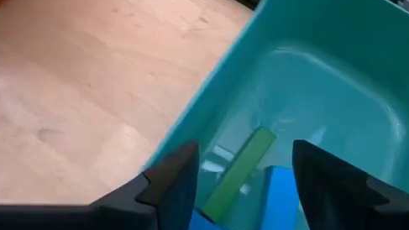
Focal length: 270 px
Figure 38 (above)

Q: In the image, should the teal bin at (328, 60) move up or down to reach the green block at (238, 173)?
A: Down
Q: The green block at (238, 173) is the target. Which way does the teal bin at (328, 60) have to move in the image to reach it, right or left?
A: Left
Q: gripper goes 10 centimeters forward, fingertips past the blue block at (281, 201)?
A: Yep
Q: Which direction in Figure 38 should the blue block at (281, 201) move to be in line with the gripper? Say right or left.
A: Left
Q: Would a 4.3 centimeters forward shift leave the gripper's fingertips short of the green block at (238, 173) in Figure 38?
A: Yep
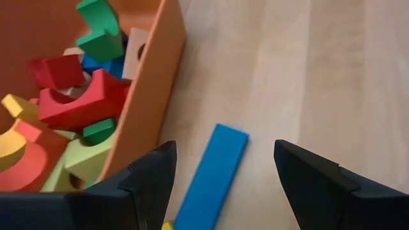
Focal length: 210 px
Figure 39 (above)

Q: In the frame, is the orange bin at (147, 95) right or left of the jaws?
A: Left
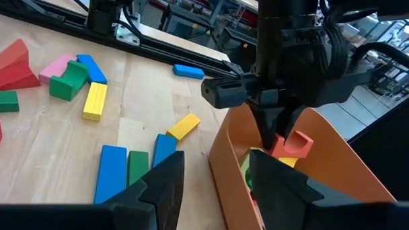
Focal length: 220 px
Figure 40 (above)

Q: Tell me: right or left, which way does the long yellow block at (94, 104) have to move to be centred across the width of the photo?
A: Right
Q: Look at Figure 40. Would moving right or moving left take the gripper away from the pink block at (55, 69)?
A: Right
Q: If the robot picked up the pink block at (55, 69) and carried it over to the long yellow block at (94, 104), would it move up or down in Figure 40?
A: Down
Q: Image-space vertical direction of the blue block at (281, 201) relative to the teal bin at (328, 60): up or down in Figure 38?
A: Down
